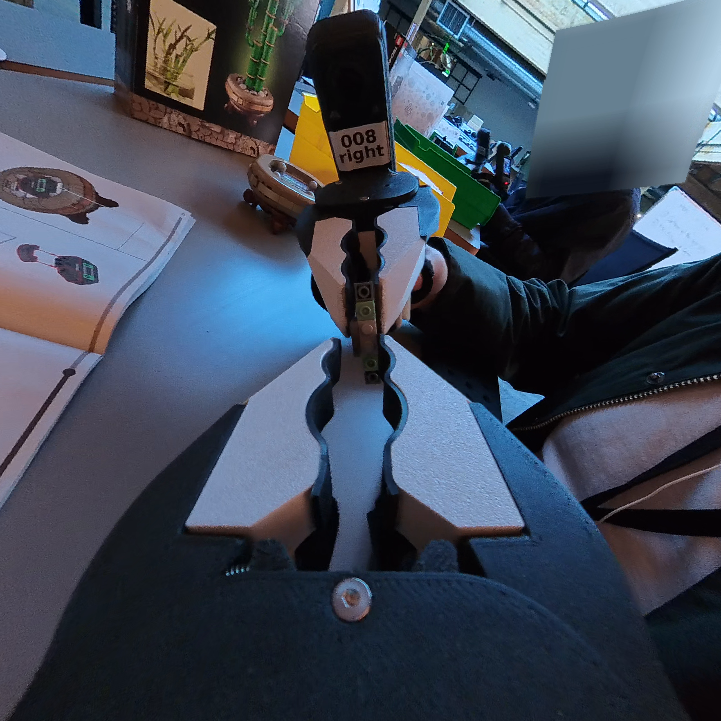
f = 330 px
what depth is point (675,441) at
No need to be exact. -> 24 centimeters
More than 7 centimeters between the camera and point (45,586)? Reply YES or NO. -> YES
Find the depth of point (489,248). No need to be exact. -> 105 centimeters
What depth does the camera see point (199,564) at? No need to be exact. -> 6 centimeters
